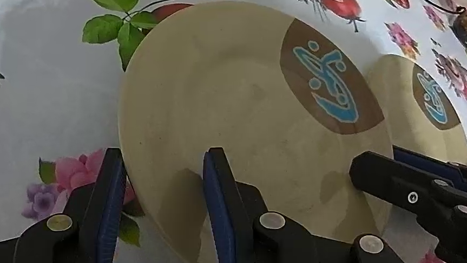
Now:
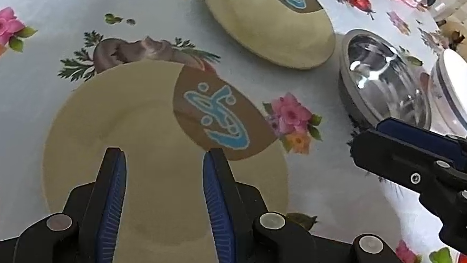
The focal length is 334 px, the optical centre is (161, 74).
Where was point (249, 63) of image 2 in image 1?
[404, 216]
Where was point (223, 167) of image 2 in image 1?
on the gripper
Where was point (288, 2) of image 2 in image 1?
[430, 114]
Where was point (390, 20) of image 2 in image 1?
out of view
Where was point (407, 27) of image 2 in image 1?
out of view
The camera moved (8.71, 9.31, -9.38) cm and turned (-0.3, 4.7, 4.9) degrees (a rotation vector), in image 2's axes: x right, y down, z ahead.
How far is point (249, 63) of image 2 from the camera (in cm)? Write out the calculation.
Same point in image 1: (404, 216)
Lens distortion: too large to triangulate
Depth ≈ 27.9 cm
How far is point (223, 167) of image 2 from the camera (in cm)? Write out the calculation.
Same point in image 1: it moves with the camera, so can't triangulate
Depth ≈ 10.5 cm
